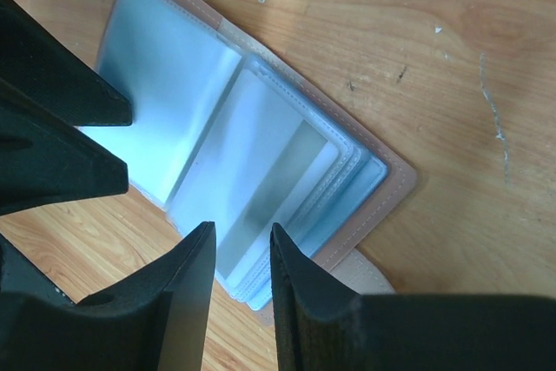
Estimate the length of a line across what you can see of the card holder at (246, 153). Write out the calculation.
True size ≈ 15.8 cm
Opposite edges: (100, 47), (347, 253)
Size in the image = √((347 − 100)² + (253 − 47)²) = 322 px
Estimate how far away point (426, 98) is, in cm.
12.9
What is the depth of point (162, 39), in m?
0.170
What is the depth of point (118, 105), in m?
0.178
